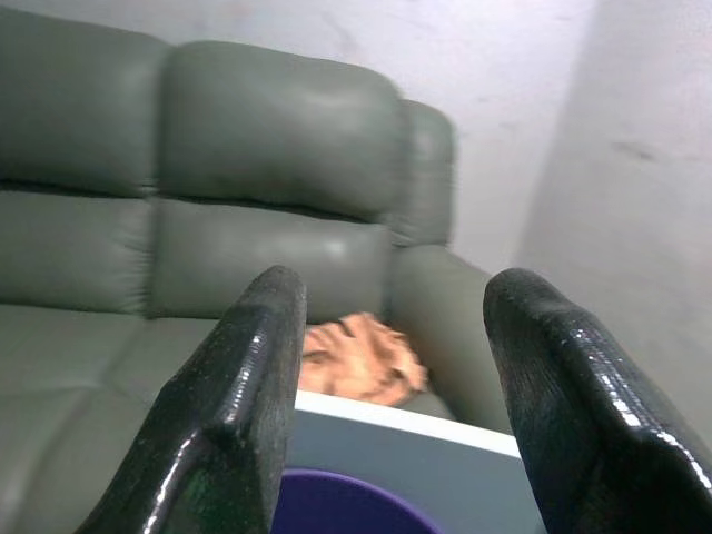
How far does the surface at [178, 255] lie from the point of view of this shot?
0.921 m or so.

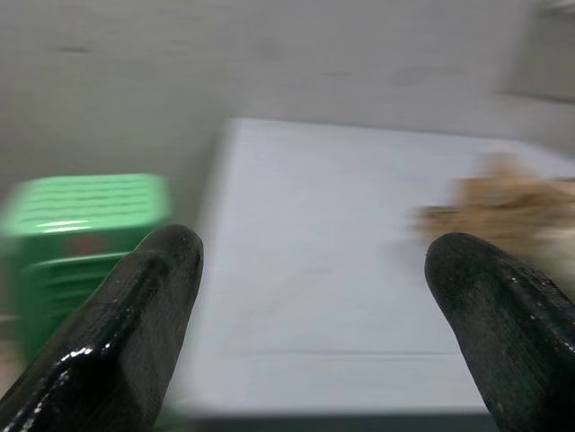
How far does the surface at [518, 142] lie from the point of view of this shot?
1.021 m or so.

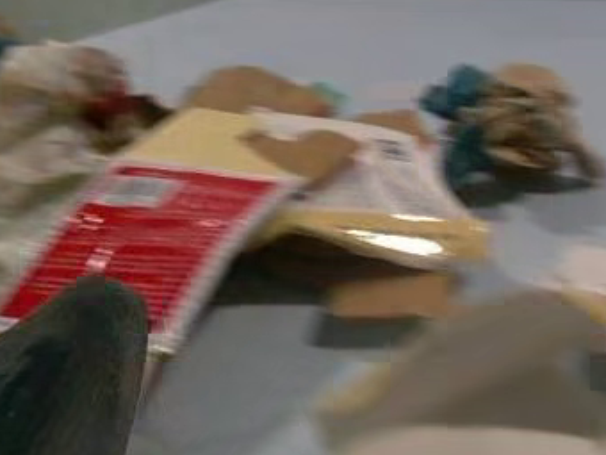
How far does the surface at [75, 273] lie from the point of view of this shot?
0.241 m or so.

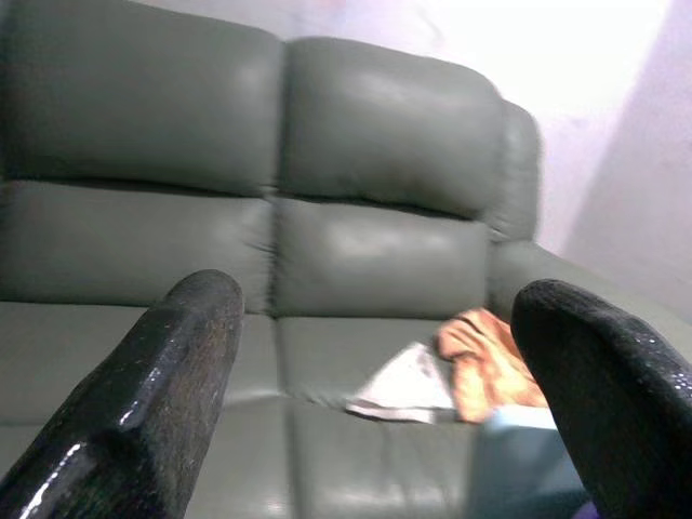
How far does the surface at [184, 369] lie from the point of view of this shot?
0.067 m or so.

